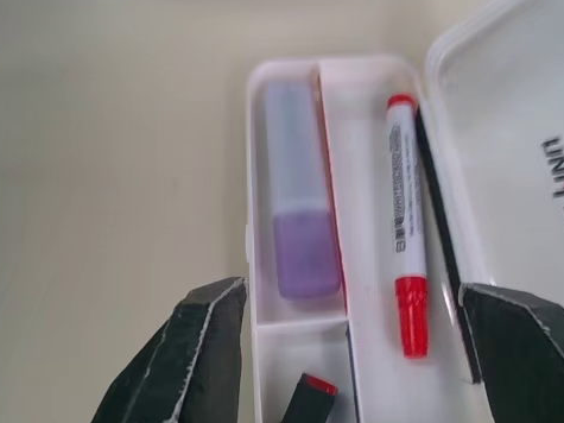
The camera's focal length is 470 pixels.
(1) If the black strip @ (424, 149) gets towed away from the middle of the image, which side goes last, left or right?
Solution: left
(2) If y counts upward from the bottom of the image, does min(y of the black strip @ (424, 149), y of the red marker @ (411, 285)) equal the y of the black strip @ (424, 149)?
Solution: no
